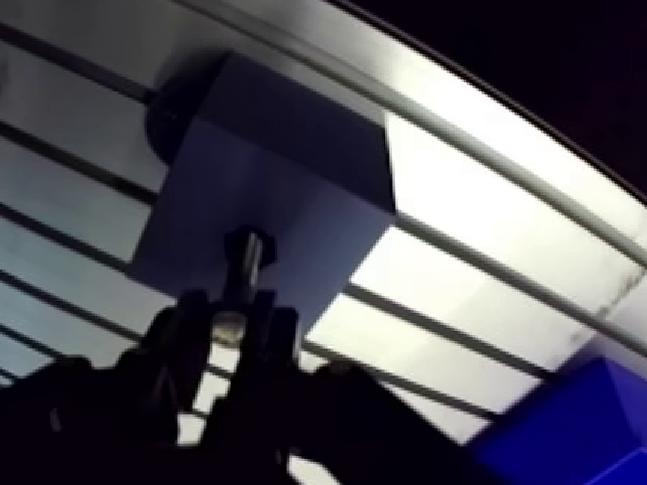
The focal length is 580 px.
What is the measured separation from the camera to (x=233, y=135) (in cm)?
17.9

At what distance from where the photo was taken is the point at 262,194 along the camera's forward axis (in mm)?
191

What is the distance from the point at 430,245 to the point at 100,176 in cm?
16.8

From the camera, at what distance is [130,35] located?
0.227m

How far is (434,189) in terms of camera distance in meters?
0.266

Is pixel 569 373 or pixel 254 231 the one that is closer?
pixel 254 231

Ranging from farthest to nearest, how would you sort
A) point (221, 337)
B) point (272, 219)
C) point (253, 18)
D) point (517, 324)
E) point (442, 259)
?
point (517, 324) → point (442, 259) → point (253, 18) → point (272, 219) → point (221, 337)

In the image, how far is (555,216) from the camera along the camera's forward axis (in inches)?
10.70

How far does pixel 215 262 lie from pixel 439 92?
0.117 metres

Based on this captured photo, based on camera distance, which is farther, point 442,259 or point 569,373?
point 569,373

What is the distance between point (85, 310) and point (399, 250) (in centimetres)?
18.6

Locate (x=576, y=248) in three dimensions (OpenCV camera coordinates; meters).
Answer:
(0.132, 0.003, 0.282)

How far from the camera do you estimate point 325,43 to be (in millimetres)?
228

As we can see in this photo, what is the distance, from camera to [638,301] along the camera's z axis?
0.302m

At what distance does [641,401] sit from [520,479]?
0.304 ft

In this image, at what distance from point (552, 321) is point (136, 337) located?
0.247 meters

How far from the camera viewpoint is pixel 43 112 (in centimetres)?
24.9

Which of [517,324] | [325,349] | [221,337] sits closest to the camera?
[221,337]

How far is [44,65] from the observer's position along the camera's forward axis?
235mm

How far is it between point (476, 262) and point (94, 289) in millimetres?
213

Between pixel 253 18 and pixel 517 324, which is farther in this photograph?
pixel 517 324

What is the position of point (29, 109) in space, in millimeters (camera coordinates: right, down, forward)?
(-141, -64, 248)

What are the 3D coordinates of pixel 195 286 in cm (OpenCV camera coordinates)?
(-4.8, 1.6, 21.3)
